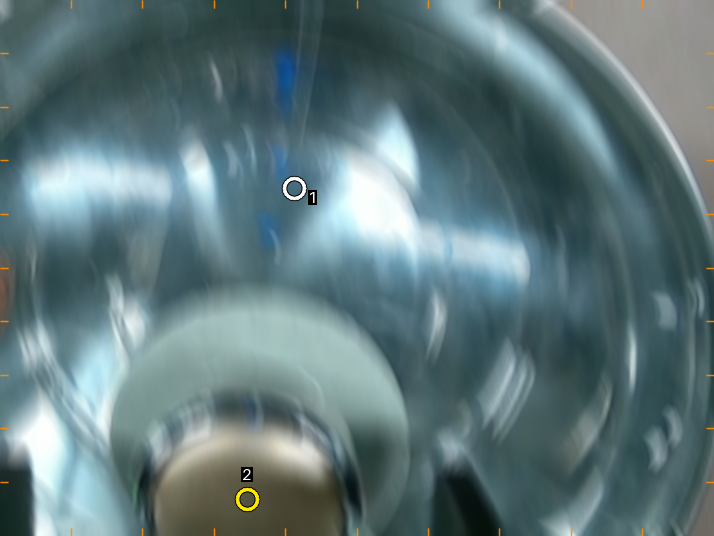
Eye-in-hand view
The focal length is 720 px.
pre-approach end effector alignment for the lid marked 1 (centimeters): right 1.4, up 7.1
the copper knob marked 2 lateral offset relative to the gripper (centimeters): right 0.5
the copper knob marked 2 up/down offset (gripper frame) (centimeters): up 1.6
